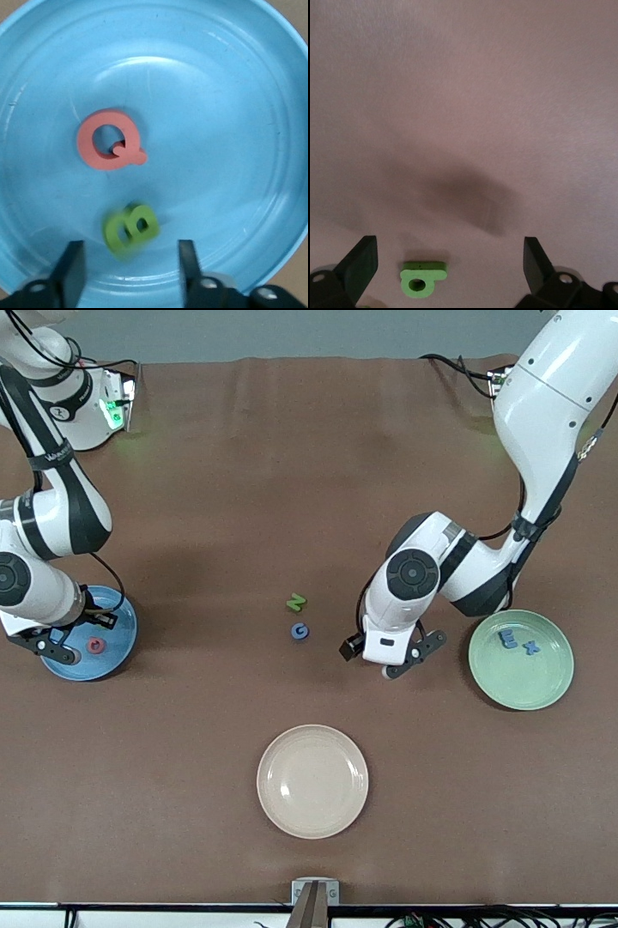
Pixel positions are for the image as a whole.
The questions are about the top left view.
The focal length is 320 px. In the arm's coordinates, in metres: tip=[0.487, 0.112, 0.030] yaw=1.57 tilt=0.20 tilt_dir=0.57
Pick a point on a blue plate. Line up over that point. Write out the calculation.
Blue plate: pixel (241, 104)
Spot straight below the gripper: (128, 234)
Error right in the image ≈ 0.065 m
Error up in the image ≈ 0.072 m
Image right, in the arm's axes = (cos(yaw), sin(yaw)) = (cos(1.57), sin(1.57)) = (0.001, 1.000)
Image up, in the arm's axes = (-sin(yaw), cos(yaw)) = (-1.000, 0.001)
Move = error right × image right + error up × image up = 0.065 × (0.001, 1.000) + 0.072 × (-1.000, 0.001) = (-0.072, 0.065) m
Target = tip + move = (0.487, 0.112) + (-0.072, 0.065) = (0.415, 0.177) m
Length of the move = √((-0.072)² + 0.065²) = 0.097 m
Lined up already (within 0.02 m)? 0.097 ≥ 0.02, so no
